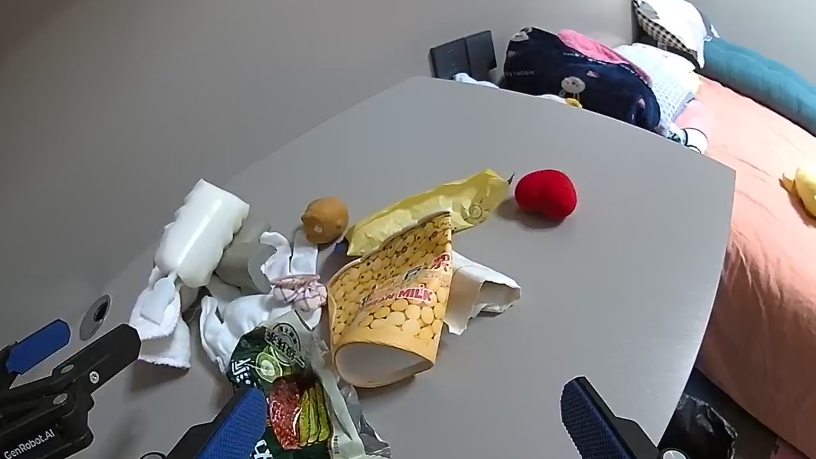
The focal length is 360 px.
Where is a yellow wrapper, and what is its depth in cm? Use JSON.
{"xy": [469, 197], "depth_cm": 26.9}
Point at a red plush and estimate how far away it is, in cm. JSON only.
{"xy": [547, 192], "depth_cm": 24.7}
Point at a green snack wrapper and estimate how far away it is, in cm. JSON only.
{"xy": [317, 435], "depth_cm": 16.5}
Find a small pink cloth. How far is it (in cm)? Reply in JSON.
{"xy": [580, 42], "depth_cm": 53.3}
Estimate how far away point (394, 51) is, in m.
0.478
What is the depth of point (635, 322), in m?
0.192
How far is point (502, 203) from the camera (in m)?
0.281
